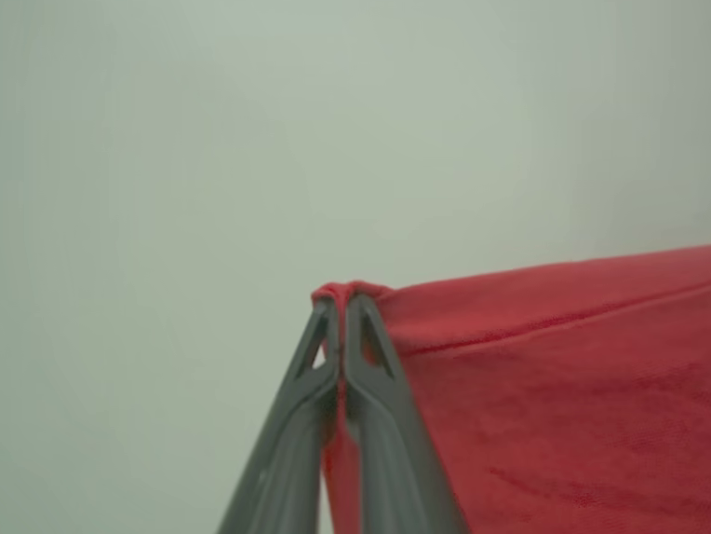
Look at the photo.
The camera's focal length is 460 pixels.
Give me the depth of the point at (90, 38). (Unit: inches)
roughly 22.3 in
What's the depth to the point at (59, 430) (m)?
roughly 0.477 m
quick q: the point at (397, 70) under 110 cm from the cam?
yes
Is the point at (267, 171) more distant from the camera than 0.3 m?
yes
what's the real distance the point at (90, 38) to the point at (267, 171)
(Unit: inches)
roughly 11.0 in
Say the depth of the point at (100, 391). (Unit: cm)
roughly 49.1 cm
